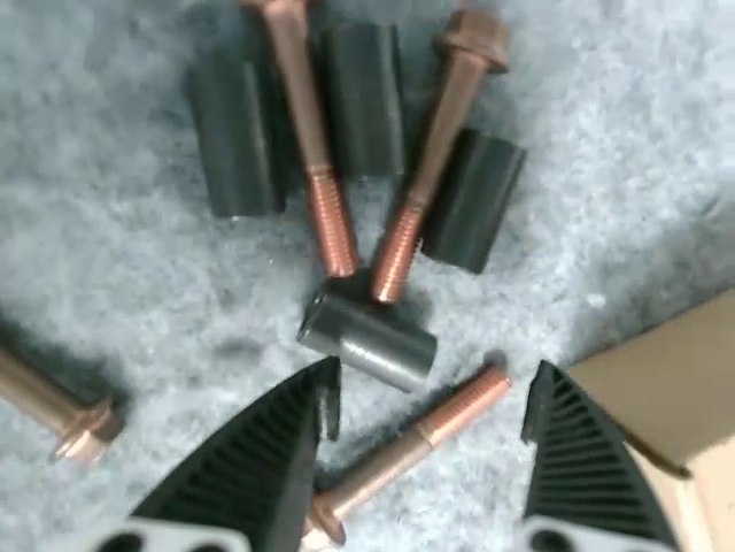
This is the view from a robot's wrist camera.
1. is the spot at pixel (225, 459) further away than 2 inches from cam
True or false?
True.
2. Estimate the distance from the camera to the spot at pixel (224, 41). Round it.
The camera is separated from the spot at pixel (224, 41) by 5 inches.
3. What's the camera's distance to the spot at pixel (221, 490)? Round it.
From the viewpoint of this photo, the spot at pixel (221, 490) is 3 inches away.
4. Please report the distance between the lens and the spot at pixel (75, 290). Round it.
The distance between the lens and the spot at pixel (75, 290) is 5 inches.
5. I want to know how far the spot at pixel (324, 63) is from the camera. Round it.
The distance between the lens and the spot at pixel (324, 63) is 5 inches.
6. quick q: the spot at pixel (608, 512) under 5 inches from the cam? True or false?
True.
